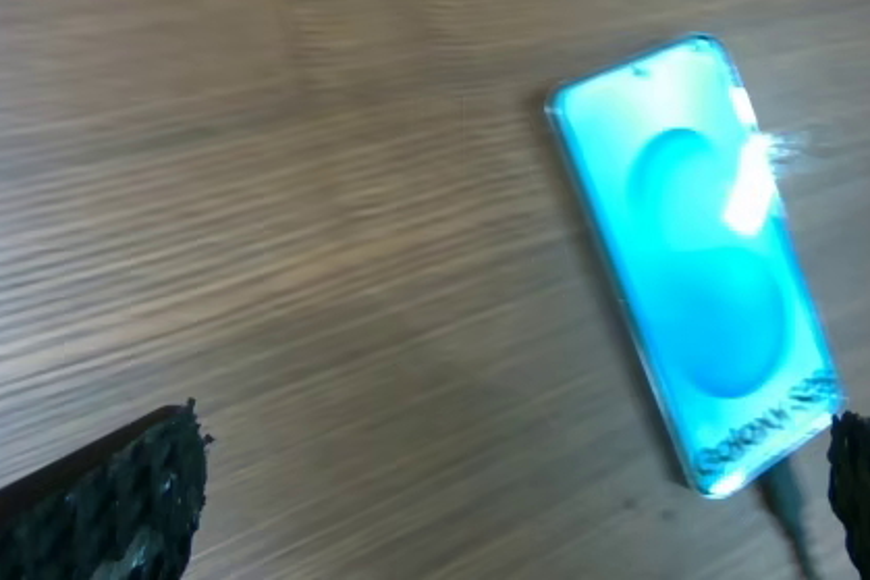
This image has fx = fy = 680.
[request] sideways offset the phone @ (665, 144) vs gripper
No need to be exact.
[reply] 4 cm to the right
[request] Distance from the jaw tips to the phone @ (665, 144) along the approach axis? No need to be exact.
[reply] 14 cm
